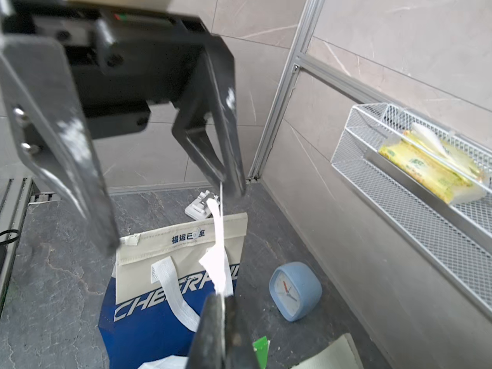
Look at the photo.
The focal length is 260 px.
The small blue clock seen at (295, 288) width?
Answer: 0.110 metres.
Range to the small blue clock seen at (295, 288)?
Answer: 0.526 metres.
